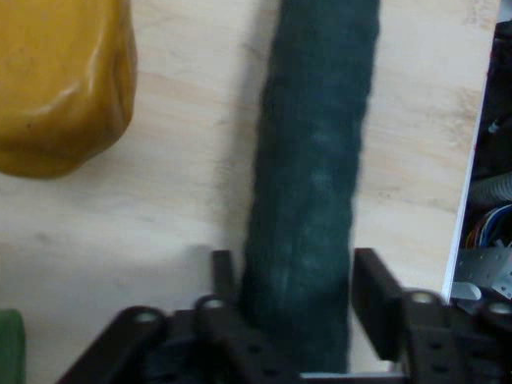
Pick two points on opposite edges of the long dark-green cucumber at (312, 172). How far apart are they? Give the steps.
Actual span ≈ 3.0 cm
Opposite edges: (254, 167), (357, 176)
Apparent span = √((357 − 254)² + (176 − 167)²) = 103 px
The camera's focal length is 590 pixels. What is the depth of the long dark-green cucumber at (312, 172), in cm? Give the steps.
Depth = focal length × actual span ÷ apparent span = 590 × 3.0 ÷ 103 = 17.2 cm
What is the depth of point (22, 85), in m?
0.17
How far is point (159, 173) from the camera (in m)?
0.20
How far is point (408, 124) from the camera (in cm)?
21.3
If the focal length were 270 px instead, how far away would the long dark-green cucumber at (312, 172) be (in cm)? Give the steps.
Depth = focal length × actual span ÷ apparent span = 270 × 3.0 ÷ 103 = 7.9 cm
